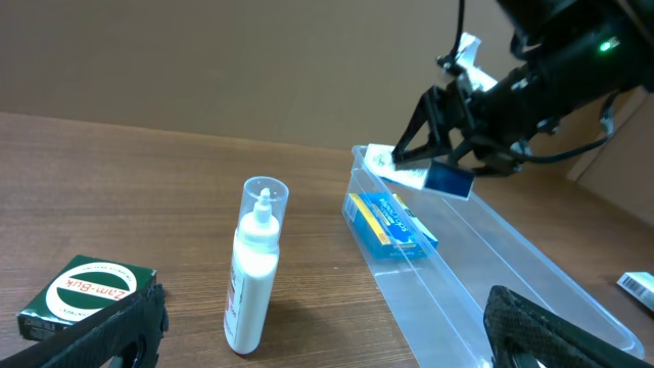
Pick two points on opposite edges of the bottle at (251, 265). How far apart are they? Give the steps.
Real size ≈ 2.9 cm
Edge pixels: (232, 262), (276, 269)
Size in pixels = √((276 − 232)² + (269 − 262)²) = 45 px
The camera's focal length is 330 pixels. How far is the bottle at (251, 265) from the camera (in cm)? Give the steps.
Depth = focal length × real size / size in pixels = 330 × 2.9 / 45 = 21.3 cm
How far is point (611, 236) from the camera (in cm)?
66.0
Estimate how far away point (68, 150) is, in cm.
43.8
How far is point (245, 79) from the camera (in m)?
0.554
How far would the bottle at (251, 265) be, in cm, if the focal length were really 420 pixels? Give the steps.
Depth = focal length × real size / size in pixels = 420 × 2.9 / 45 = 27.1 cm
